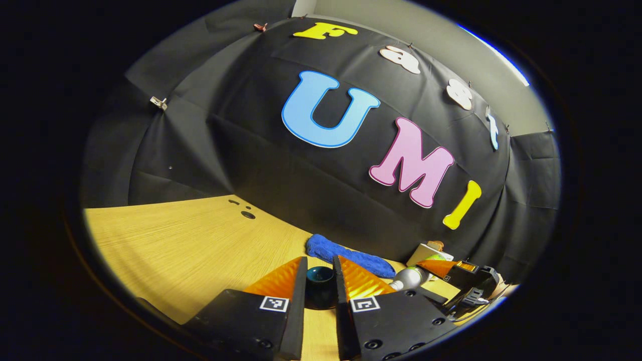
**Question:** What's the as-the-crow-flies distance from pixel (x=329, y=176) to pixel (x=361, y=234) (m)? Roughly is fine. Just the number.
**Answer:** 0.30

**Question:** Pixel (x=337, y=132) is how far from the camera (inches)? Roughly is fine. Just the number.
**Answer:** 21

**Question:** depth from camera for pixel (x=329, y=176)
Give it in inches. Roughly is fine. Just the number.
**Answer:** 22

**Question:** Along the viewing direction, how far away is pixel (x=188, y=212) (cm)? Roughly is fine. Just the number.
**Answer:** 30

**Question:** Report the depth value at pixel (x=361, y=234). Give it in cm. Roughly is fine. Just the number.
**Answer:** 61

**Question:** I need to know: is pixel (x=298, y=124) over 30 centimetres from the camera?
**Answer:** Yep.

